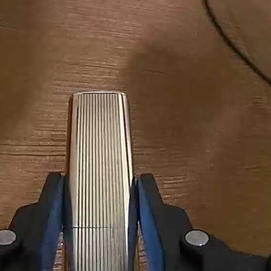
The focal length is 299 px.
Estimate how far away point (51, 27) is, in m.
0.208
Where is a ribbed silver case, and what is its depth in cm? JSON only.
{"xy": [99, 178], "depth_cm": 10.9}
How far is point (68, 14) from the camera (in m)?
0.219
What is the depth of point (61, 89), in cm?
18.5
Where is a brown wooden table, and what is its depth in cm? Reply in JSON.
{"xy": [202, 36], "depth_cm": 24.8}
